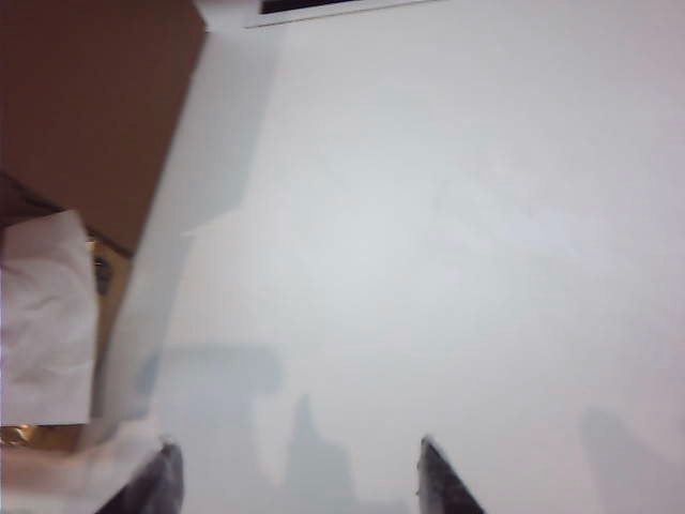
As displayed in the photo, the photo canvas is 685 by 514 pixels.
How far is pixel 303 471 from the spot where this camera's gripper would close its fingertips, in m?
0.205

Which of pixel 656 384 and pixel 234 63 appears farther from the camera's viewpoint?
pixel 234 63

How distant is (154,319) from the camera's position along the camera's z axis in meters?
0.343

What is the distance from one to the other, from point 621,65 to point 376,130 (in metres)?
0.178

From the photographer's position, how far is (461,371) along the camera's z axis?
28.4 centimetres

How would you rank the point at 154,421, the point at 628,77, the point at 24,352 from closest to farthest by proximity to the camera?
1. the point at 24,352
2. the point at 154,421
3. the point at 628,77

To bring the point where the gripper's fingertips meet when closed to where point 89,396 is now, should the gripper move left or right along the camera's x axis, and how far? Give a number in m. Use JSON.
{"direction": "left", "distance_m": 0.144}

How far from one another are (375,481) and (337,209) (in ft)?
0.583

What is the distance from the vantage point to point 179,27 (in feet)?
1.367

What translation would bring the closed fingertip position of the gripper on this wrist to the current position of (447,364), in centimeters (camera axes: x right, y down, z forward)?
(6.7, 2.7, 19.1)

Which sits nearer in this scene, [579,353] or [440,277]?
[579,353]

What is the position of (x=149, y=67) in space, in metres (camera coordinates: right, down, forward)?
(-0.155, -0.145, 0.379)

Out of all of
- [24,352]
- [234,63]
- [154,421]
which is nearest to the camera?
[24,352]

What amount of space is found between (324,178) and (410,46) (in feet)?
0.448

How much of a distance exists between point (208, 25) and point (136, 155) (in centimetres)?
17.8

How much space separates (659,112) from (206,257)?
0.327 m

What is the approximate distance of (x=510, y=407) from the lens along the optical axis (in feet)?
0.887

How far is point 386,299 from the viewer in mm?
312

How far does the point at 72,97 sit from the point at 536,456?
1.133 ft

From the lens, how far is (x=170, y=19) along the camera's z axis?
0.404 meters

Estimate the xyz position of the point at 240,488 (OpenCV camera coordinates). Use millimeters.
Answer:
(-63, 136, 284)

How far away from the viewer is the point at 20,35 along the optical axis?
271 mm

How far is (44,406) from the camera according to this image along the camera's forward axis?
0.923 feet

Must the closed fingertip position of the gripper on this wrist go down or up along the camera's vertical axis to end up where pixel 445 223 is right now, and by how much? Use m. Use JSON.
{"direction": "up", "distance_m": 0.059}

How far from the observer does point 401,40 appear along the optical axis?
15.89 inches

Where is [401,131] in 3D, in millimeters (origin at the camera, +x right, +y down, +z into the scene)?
(40, -93, 365)

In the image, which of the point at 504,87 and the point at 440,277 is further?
the point at 504,87
